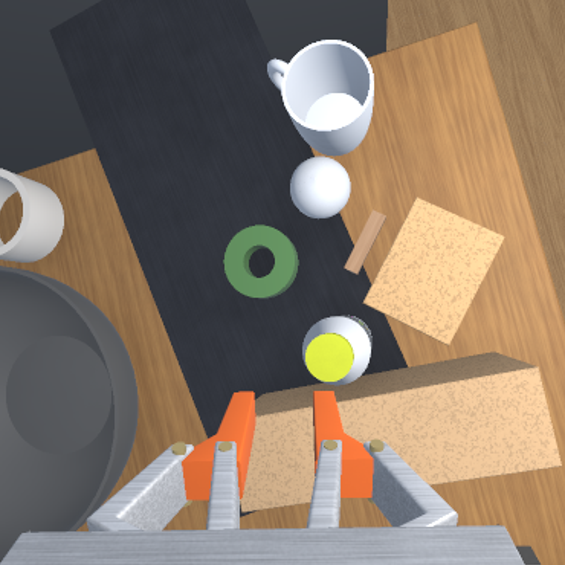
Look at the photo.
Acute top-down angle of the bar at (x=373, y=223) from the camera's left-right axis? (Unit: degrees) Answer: 63 degrees
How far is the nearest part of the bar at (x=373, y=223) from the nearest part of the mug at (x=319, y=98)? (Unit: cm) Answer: 6.2 centimetres
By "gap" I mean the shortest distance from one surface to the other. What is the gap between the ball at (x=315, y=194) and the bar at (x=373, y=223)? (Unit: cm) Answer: 2.6 centimetres
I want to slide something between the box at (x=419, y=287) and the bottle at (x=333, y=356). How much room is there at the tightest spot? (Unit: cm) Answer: 1.5 centimetres
